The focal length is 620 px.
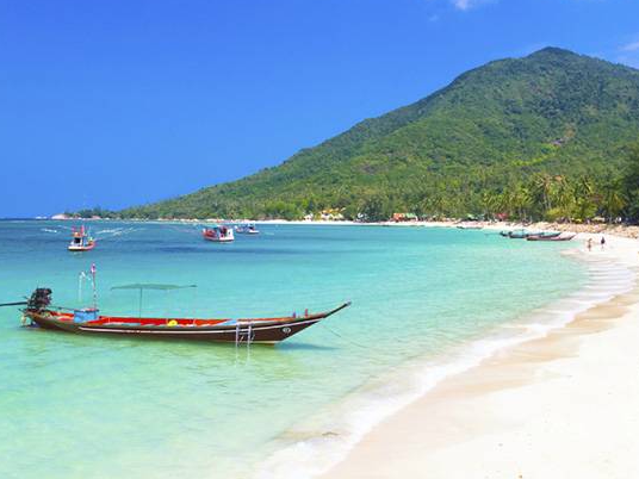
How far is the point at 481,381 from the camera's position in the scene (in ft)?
37.6

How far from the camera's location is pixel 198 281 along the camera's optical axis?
122ft

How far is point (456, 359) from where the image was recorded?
13765 mm

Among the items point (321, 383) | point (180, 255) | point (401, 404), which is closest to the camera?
point (401, 404)

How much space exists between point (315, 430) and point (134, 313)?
53.5 ft

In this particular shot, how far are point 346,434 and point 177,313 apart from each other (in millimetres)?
16094

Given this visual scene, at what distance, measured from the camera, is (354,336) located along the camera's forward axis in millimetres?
17609

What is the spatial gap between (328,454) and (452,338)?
838cm

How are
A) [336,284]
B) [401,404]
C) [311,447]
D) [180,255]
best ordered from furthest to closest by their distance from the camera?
[180,255]
[336,284]
[401,404]
[311,447]

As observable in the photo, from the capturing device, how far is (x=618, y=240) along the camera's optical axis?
65.0 meters

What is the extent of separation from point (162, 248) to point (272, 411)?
71.2 metres

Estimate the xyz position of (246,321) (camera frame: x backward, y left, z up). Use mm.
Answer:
(-16226, 1698, -1951)

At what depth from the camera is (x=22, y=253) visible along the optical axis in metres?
69.4

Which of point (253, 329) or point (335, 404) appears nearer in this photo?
point (335, 404)

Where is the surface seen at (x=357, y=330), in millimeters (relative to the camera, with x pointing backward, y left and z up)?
(-18528, -1172, -2601)

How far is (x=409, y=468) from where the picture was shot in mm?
7618

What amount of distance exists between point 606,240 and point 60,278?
53234 millimetres

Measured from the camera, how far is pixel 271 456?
882 centimetres

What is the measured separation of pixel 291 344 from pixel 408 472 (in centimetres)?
934

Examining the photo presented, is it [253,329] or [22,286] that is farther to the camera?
[22,286]

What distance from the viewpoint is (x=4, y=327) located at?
22.0 m

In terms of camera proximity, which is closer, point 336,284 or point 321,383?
point 321,383

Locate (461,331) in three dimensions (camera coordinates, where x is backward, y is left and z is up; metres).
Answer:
(-17.27, -3.99, -2.56)
